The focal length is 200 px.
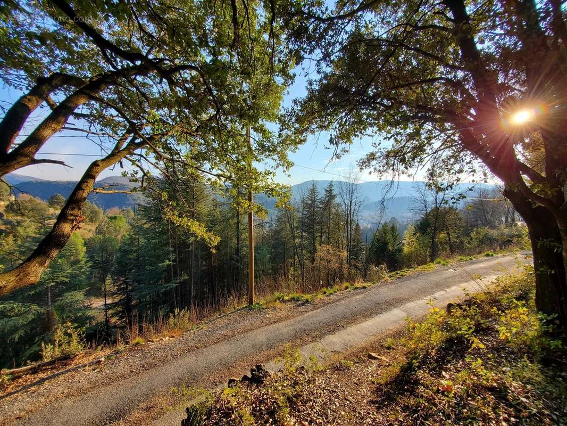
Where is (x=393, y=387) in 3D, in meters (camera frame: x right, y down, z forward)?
(1.51, 2.40, 2.77)

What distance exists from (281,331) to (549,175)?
551 cm

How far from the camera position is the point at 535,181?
297 cm

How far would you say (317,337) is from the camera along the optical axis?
15.1ft

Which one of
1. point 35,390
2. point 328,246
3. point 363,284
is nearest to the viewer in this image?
point 35,390

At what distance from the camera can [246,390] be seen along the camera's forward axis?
8.28ft

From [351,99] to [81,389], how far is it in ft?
22.9

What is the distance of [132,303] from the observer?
20.4m

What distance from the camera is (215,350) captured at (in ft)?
14.4

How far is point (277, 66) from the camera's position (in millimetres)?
3717

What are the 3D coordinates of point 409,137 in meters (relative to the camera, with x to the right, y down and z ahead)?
(1.99, -1.18, 3.17)

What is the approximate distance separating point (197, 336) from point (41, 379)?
2.67m

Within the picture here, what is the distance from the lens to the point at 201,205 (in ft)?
53.4

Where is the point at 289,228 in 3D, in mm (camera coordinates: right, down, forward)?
(713, 2002, 25719)

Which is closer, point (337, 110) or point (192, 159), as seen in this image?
point (337, 110)

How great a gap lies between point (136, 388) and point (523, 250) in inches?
783

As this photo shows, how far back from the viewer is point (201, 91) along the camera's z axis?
2672 millimetres

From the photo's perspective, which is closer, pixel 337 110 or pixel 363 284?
pixel 337 110

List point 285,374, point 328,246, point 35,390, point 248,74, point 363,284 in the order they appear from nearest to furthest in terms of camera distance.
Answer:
1. point 248,74
2. point 285,374
3. point 35,390
4. point 363,284
5. point 328,246

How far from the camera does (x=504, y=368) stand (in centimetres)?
252

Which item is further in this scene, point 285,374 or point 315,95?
point 315,95

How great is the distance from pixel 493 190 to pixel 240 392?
309 inches

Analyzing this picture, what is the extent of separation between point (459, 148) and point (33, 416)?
312 inches
